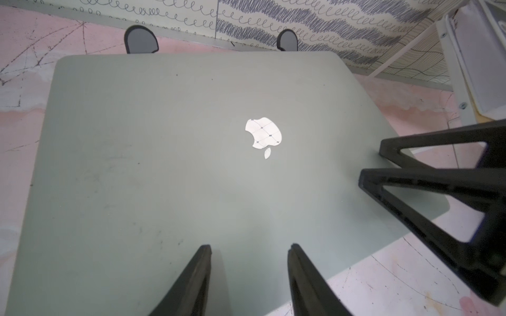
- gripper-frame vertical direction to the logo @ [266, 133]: up
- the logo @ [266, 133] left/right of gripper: right
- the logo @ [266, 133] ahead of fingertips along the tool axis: 8.3 cm
